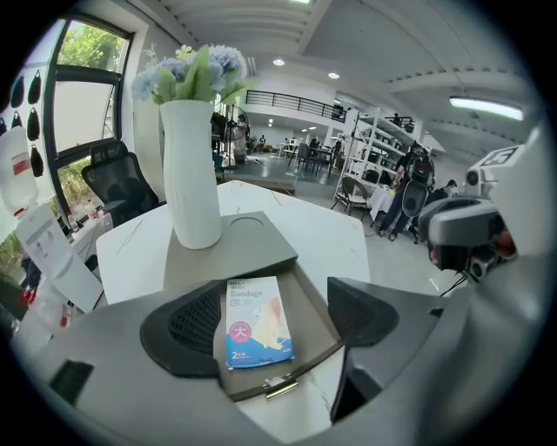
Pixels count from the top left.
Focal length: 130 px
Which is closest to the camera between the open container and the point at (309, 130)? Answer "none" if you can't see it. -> the open container
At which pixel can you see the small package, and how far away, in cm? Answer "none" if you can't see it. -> (256, 324), 15.7 centimeters
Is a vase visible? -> yes
